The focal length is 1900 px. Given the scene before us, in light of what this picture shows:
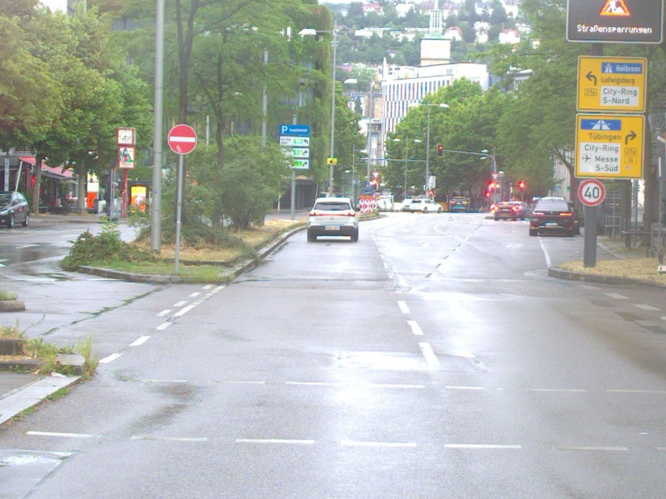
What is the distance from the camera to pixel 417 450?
12255mm

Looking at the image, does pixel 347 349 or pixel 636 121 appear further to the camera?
pixel 636 121

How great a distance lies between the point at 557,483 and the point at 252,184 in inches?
1761

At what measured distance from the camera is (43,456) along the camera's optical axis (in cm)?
1154

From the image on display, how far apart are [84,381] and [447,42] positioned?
26.6 m

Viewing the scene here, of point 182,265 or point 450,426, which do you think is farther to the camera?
point 182,265

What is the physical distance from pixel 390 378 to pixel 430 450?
203 inches

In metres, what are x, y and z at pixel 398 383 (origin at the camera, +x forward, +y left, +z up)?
(17.00, -0.59, -1.20)

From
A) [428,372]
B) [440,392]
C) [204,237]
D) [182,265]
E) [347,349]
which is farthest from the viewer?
[204,237]

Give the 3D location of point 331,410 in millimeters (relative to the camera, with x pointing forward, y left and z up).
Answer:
(14750, 10, -1241)

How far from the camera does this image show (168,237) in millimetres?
48344

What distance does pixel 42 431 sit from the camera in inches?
504

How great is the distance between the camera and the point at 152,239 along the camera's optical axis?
49.2 metres

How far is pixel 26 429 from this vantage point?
42.6 ft

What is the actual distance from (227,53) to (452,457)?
48085 millimetres

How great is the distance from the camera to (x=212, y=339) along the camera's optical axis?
869 inches

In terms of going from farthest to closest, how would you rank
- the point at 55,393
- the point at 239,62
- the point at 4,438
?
the point at 239,62
the point at 55,393
the point at 4,438

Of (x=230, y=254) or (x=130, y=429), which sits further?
(x=230, y=254)

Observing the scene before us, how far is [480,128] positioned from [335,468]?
30.9m

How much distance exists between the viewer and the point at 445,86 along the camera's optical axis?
4158cm

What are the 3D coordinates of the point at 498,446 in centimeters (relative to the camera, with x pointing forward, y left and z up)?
(1275, -111, -132)

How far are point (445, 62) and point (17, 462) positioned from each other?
31.3 metres

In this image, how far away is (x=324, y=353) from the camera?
66.8 ft
